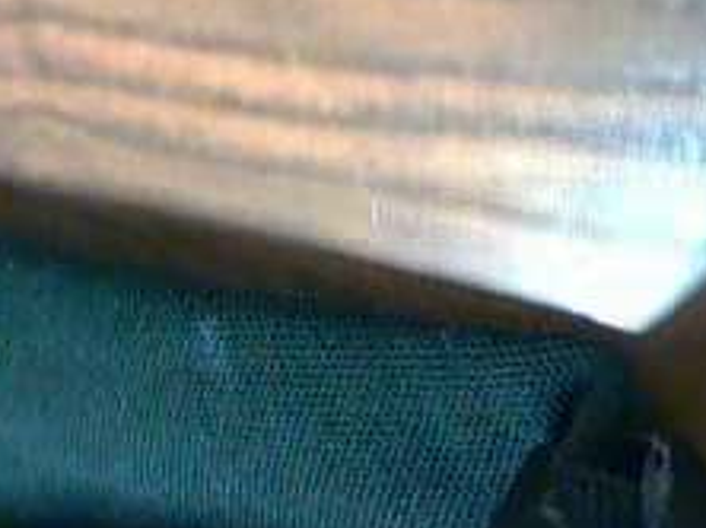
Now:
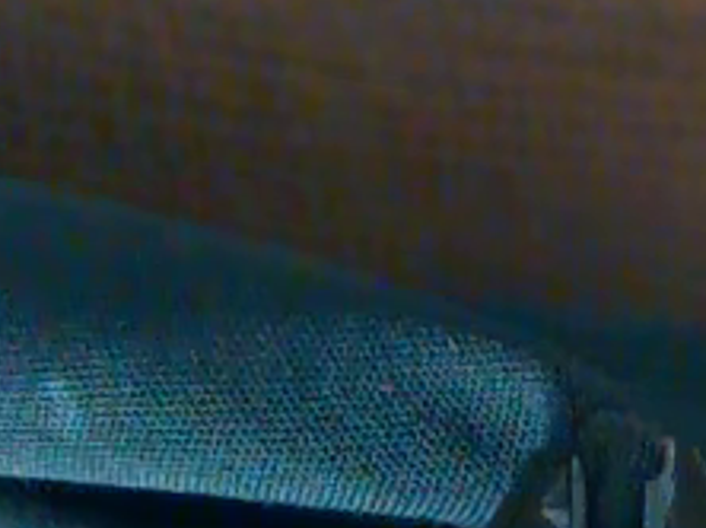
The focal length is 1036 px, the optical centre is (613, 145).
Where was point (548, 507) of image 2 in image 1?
on the gripper
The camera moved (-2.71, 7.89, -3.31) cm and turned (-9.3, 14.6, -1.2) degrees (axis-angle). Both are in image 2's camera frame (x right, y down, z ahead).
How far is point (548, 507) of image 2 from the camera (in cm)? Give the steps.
Match in image 1: it moves with the camera, so can't triangulate
Depth: about 8.2 cm
